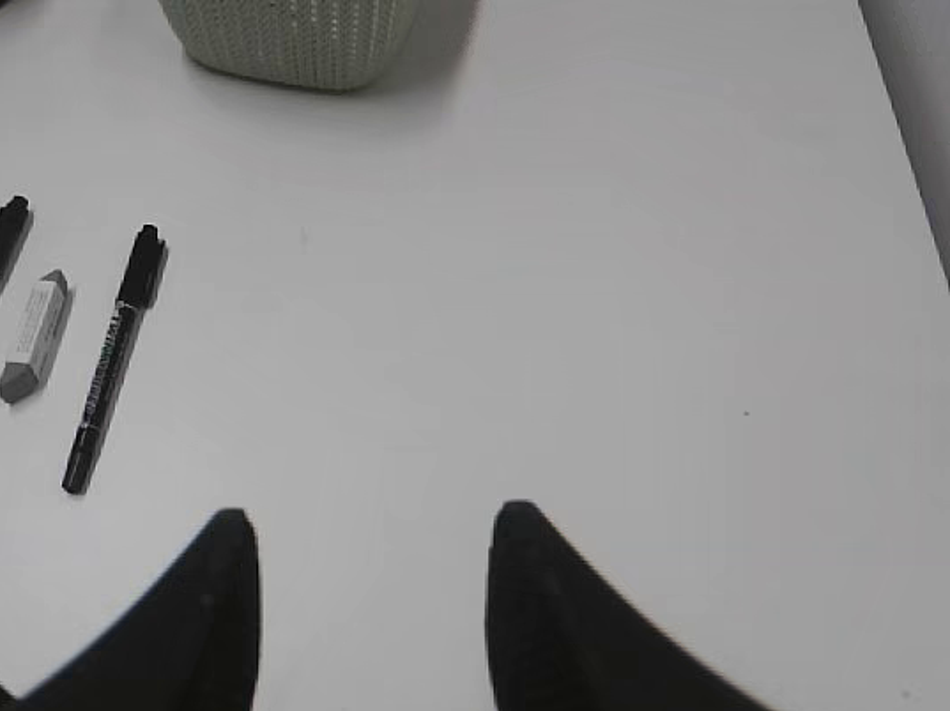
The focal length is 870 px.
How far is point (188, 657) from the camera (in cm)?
8.1
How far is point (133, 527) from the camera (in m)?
0.35
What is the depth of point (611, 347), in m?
0.40
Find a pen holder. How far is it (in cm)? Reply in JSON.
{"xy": [331, 45], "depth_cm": 45.0}
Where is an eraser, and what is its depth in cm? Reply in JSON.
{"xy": [39, 328], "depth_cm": 37.7}
